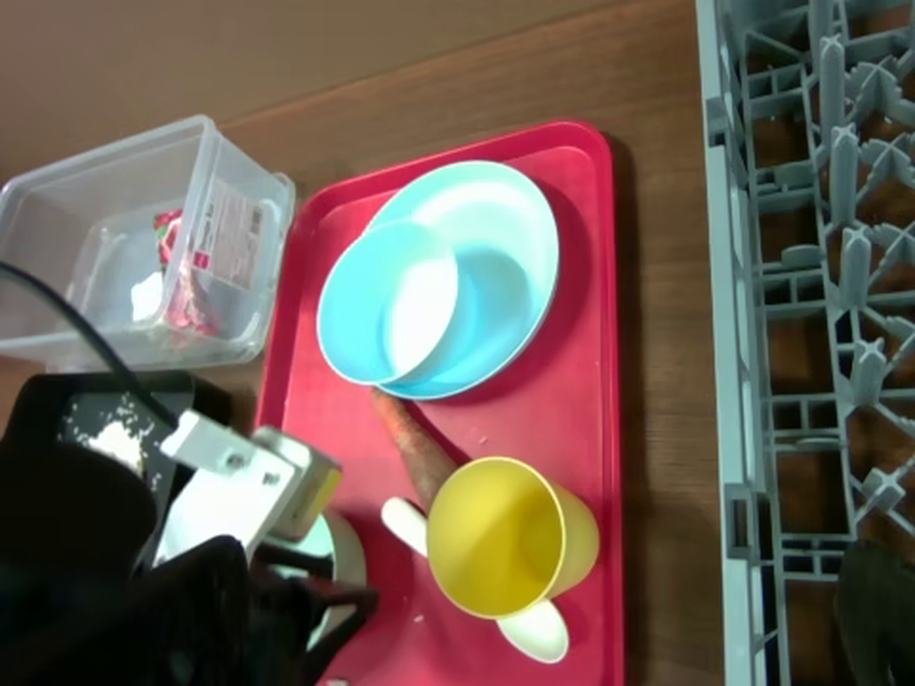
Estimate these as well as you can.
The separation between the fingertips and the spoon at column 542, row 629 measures 11.3 in.
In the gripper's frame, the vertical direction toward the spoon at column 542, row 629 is down.
